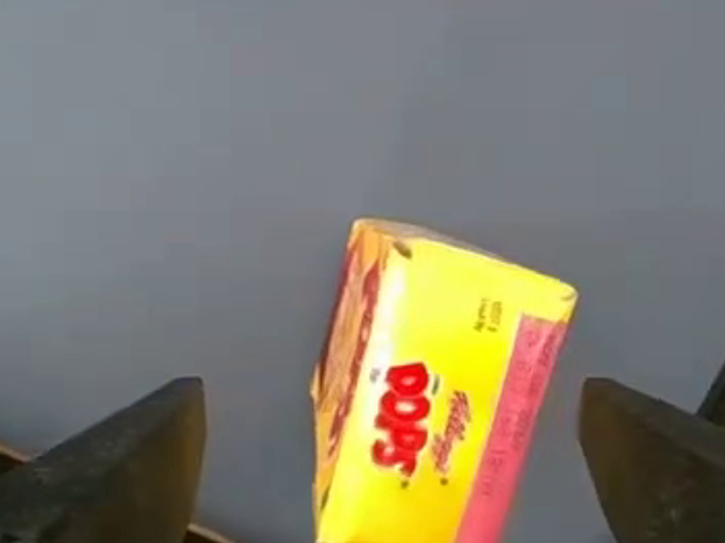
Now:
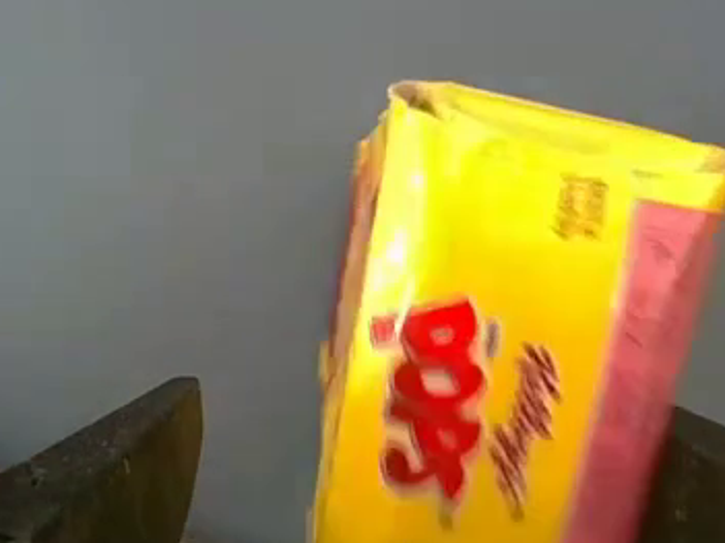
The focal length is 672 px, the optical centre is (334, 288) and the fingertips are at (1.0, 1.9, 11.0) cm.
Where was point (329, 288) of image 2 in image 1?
[323, 326]
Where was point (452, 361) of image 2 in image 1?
[413, 396]
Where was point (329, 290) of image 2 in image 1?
[323, 327]
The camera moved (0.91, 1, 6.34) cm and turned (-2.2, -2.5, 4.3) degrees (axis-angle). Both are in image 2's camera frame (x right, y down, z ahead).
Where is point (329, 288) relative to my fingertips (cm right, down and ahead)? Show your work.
In image 1: (323, 326)
Lens distortion: small
Corrected for the turn = (323, 326) rotated by (2.2, 2.5, -4.3) degrees = (354, 300)
Shift in x = 354 − 329 = 25 px
Pixels from centre = 354 − 334 = 20 px
Depth = (focal length × move right − pixels from centre × move ahead) / shift = (672 × 0.91 − 20 × 6.34) / 25 = (611.52 − 126.8) / 25 = 484.72 / 25 = 19.4 cm
Right of the camera = (x − centre x) × depth / focal length = (329 − 334) × 19.4 / 672 = -0.1 cm
Down from the camera = (y − centre y) × depth / focal length = (288 − 288) × 19.4 / 672 = 0.0 cm
Offset = (right, down, depth) − fingertips = (-0.1, 0.0, 19.4) − (1.0, 1.9, 11.0) = (-1.1, -1.9, 8.4) cm
Is that point where the fingertips would close? no
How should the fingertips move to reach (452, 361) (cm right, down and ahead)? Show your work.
In image 1: (413, 396)
Lens distortion: small
Corrected for the turn = (413, 396) rotated by (2.2, 2.5, -4.3) degrees = (449, 363)
Shift in x = 449 − 452 = -3 px, too small to triangulate
Depth ≈ 7.5 cm
Right of the camera = (x − centre x) × depth / focal length = (452 − 334) × 7.5 / 672 = 1.3 cm
Down from the camera = (y − centre y) × depth / focal length = (361 − 288) × 7.5 / 672 = 0.8 cm
Offset = (right, down, depth) − fingertips = (1.3, 0.8, 7.5) − (1.0, 1.9, 11.0) = (0.3, -1.1, -3.5) cm
Is that point where the fingertips would close? no
